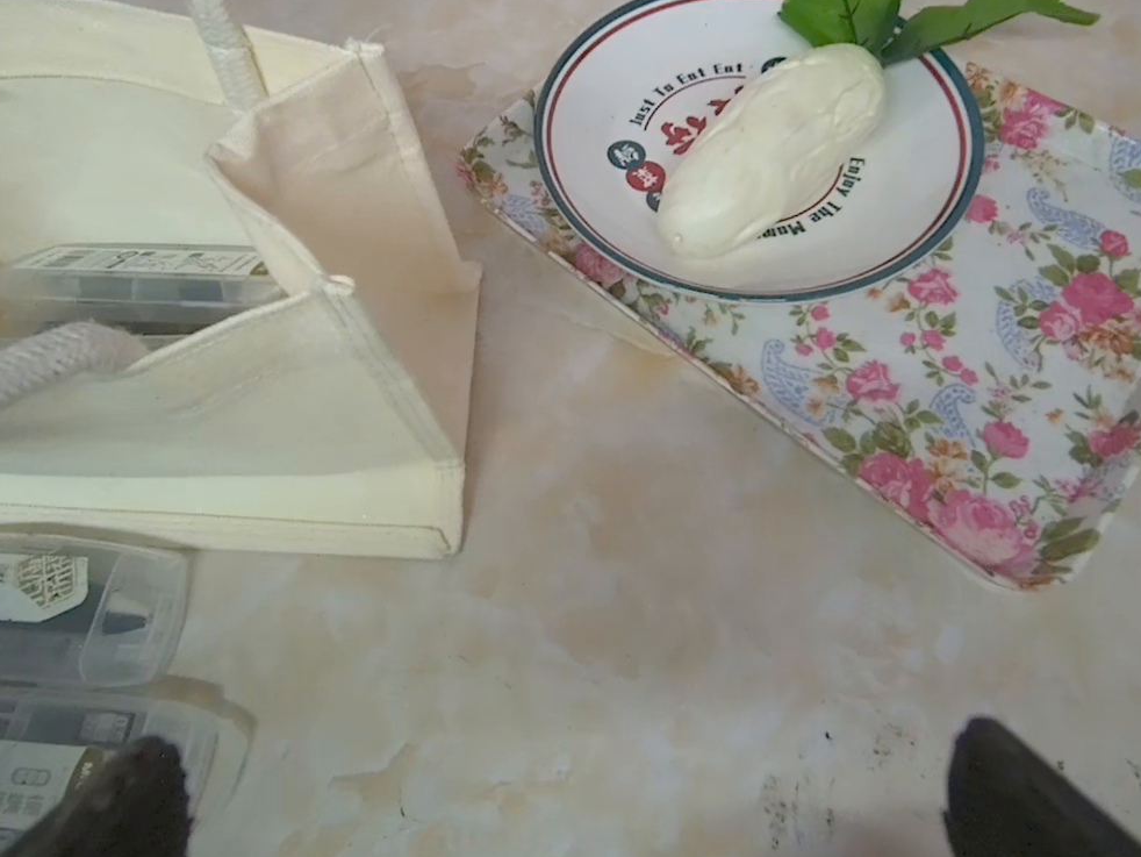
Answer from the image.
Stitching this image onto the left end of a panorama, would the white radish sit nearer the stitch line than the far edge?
yes
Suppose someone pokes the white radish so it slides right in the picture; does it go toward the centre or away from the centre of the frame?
away from the centre
